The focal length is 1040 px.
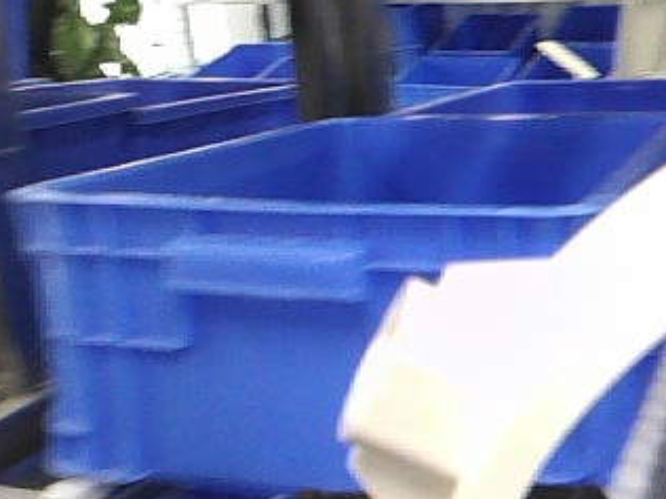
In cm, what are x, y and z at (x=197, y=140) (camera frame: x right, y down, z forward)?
(-14.6, -11.8, 115.6)

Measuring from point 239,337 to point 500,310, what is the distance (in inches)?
17.18

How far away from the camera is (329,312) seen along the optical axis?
19.56 inches

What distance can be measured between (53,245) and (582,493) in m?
0.474

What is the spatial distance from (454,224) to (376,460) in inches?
14.52

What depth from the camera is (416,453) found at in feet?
0.313

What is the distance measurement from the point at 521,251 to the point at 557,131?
18.30 inches

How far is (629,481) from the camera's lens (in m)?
0.528

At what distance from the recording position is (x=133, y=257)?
21.08 inches

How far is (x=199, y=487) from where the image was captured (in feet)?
1.980

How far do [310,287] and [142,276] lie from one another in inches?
3.89

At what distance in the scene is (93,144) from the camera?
1012mm

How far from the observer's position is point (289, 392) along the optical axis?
0.525 m

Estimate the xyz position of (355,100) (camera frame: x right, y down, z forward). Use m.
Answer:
(0.023, -0.152, 1.065)

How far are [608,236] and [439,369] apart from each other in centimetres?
2.1

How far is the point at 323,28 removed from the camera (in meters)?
1.022

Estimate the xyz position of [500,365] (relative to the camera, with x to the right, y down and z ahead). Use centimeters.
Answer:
(1.6, 1.1, 9.6)

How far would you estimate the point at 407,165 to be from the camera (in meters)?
0.939
